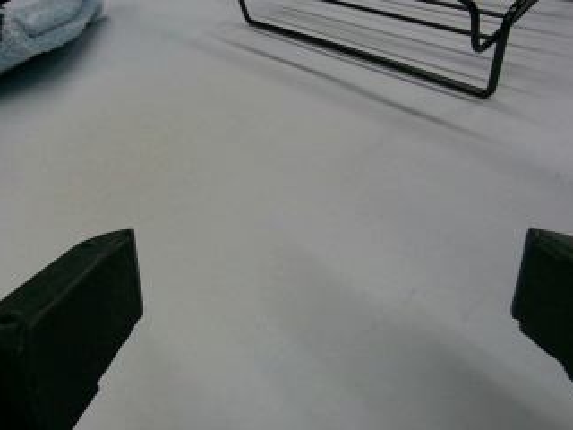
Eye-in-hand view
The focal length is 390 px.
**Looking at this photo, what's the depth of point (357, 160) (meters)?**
Roughly 0.188 m.

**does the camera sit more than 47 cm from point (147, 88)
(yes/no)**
No.

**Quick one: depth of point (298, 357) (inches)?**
Roughly 5.3 in.

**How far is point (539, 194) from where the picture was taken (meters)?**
Roughly 0.154 m.

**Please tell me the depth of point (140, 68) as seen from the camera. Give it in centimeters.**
Roughly 29.9 cm.

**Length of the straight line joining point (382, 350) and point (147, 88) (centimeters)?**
Roughly 23.9 cm.

